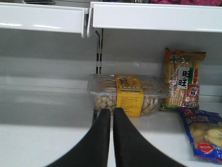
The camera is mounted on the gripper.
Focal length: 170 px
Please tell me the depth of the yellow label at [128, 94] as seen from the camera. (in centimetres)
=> It's 47.0cm away.
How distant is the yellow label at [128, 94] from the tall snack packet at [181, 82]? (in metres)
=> Straight line: 0.200m.
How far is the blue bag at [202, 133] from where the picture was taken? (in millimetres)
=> 412mm or so.
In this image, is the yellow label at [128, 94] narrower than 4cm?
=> no
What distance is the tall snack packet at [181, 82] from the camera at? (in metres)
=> That's 0.554m.
